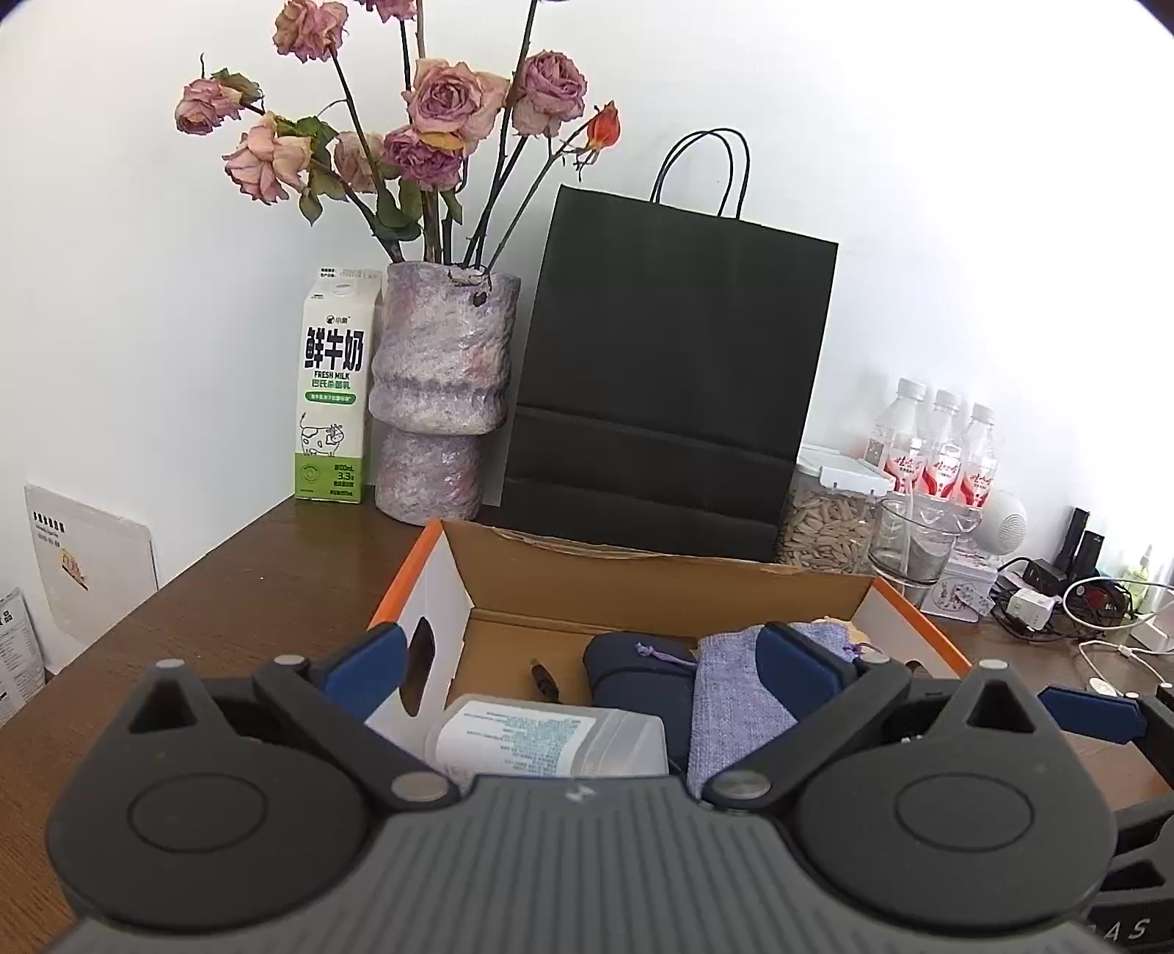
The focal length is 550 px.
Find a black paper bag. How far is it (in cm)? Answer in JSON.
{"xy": [676, 382], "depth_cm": 46.0}
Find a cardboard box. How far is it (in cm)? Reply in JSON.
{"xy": [661, 569], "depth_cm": 36.5}
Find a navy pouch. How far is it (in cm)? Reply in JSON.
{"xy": [639, 687], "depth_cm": 26.4}
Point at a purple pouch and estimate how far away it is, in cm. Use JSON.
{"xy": [734, 698], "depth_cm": 24.6}
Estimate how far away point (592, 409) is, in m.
0.470
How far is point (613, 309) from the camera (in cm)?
44.7
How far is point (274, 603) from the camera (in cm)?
33.8
